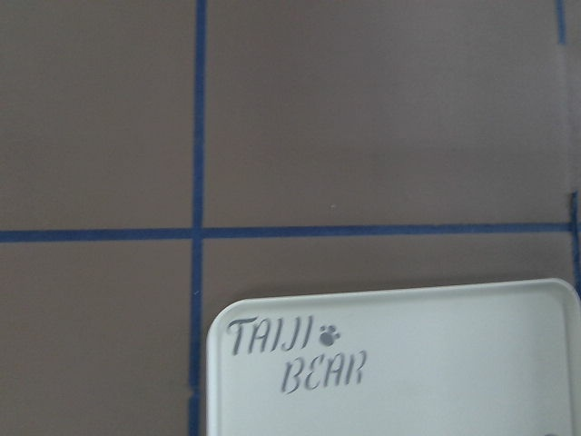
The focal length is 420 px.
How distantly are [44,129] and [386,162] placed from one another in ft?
1.033

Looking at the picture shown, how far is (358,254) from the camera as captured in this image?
40.9 cm

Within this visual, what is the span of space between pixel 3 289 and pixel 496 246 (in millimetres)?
460

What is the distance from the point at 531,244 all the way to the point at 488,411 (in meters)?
0.176

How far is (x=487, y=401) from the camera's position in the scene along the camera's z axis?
1.367ft

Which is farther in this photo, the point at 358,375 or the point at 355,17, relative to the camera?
the point at 355,17

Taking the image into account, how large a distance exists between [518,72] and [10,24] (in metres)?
0.507

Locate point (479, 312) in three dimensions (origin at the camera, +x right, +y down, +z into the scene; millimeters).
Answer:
(190, 92, 425)

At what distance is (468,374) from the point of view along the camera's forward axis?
16.38 inches

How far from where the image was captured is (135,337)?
363 mm

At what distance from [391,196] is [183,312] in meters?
0.227

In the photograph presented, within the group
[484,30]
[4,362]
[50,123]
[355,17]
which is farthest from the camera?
[484,30]

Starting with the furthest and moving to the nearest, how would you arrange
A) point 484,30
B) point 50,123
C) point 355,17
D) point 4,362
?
1. point 484,30
2. point 355,17
3. point 50,123
4. point 4,362

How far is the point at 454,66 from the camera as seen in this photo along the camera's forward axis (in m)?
0.449

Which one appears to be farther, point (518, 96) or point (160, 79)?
point (518, 96)

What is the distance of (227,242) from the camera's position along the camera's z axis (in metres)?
0.385

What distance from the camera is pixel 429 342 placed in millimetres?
412

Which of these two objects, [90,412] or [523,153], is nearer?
[90,412]

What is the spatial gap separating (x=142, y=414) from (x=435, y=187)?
34.6cm

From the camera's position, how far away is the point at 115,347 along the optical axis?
1.177ft

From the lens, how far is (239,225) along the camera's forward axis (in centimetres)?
38.9

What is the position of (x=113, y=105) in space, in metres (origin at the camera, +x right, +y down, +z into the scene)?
(-0.158, -0.103, 0.378)

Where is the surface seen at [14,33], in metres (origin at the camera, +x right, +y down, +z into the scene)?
(-0.242, -0.164, 0.368)
